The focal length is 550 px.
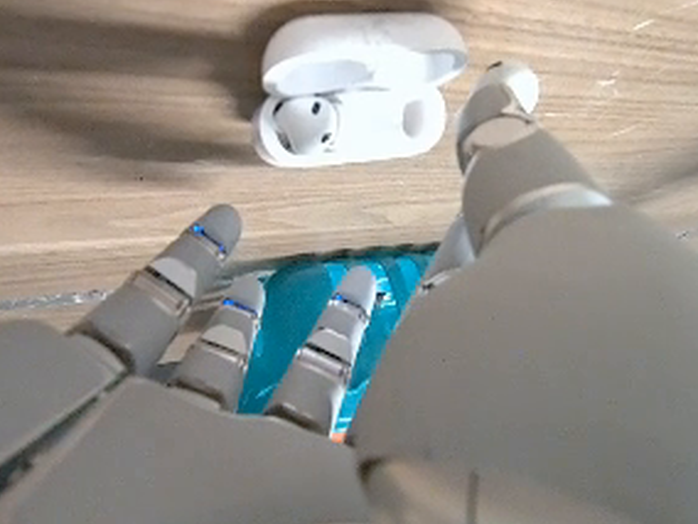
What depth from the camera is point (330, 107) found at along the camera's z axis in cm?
16.0

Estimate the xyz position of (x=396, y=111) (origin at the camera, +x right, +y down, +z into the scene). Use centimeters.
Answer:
(1.4, -4.2, 17.2)

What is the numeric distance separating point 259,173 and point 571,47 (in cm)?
12.4

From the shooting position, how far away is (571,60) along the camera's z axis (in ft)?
0.694

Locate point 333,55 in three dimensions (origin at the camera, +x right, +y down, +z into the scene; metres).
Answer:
(-0.005, -0.050, 0.147)

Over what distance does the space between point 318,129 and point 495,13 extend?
64mm

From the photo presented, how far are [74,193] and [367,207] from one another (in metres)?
0.149

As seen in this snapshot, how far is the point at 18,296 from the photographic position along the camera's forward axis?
28.9cm

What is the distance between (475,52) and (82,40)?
122mm

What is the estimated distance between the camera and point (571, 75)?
0.729 ft

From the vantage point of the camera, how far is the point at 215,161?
0.210m

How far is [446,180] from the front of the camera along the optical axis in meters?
0.293

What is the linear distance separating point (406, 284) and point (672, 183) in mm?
215

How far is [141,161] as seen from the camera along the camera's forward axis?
0.196 metres

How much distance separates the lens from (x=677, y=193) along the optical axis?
1.467ft

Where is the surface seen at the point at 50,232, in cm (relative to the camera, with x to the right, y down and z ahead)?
(-12.9, -1.1, 23.0)

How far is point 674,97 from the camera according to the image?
0.269 metres
